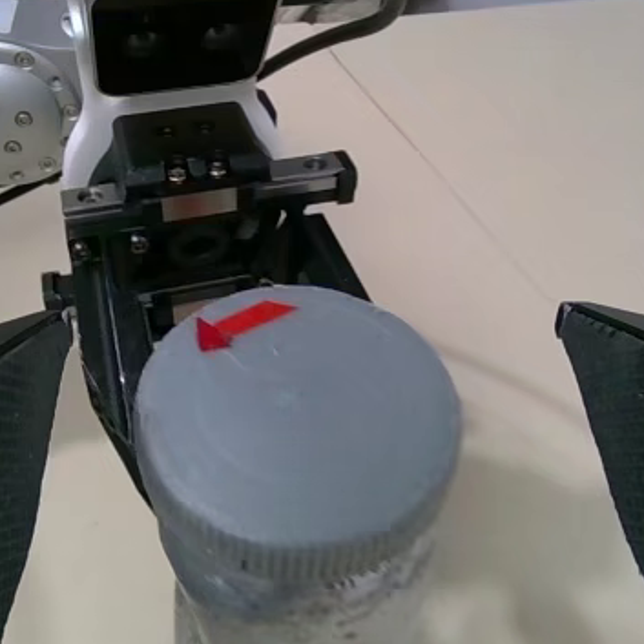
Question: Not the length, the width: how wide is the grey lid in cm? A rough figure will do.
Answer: 4 cm.

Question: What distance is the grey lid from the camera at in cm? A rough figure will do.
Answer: 9 cm.

